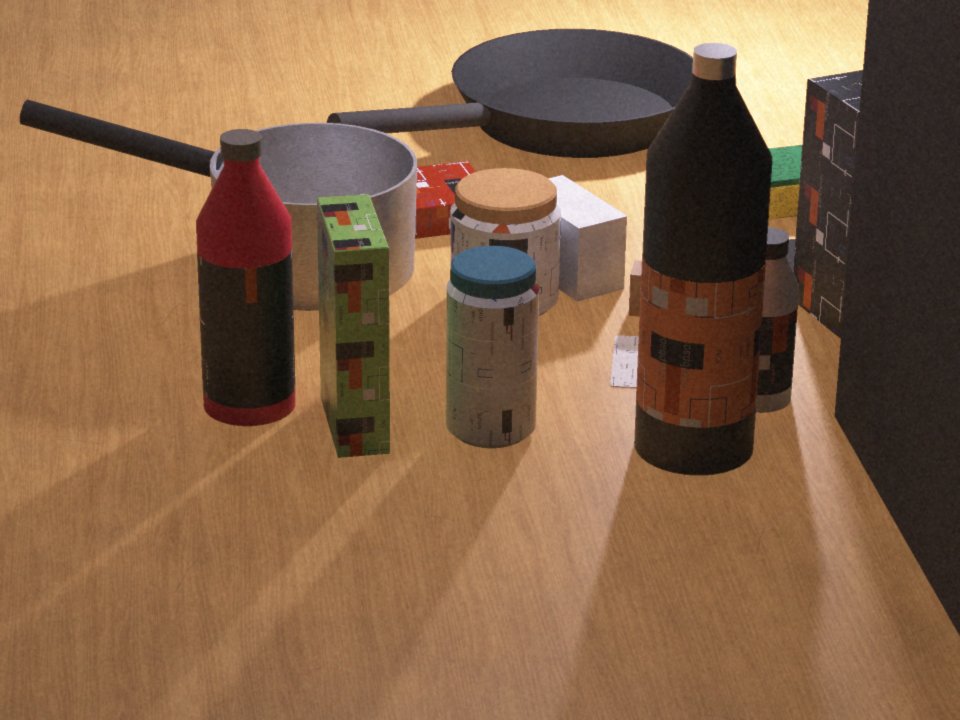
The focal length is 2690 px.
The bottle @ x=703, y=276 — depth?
about 1.87 m
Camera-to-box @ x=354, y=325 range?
about 1.91 m
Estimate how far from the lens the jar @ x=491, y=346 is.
about 1.93 m
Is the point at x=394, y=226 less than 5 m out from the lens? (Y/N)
Y
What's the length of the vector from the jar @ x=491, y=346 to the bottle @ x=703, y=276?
about 0.17 m
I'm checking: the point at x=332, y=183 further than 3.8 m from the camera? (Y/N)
N
